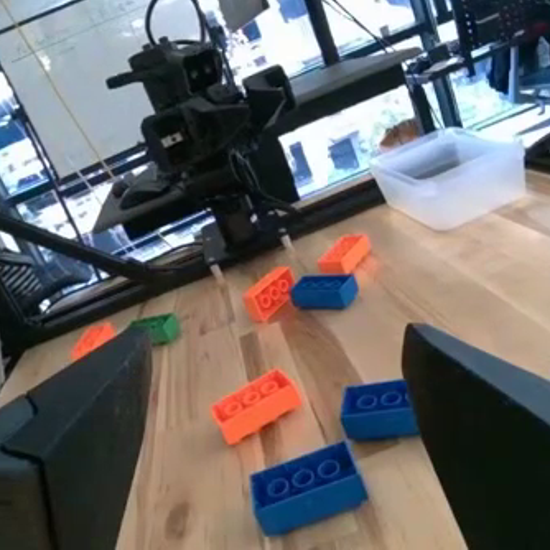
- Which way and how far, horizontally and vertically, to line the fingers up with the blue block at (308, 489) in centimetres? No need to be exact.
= 3 to the right and 18 down
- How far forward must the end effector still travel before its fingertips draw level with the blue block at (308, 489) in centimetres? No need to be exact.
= 15
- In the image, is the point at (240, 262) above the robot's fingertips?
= yes
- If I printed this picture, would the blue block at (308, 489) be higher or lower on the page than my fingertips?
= lower
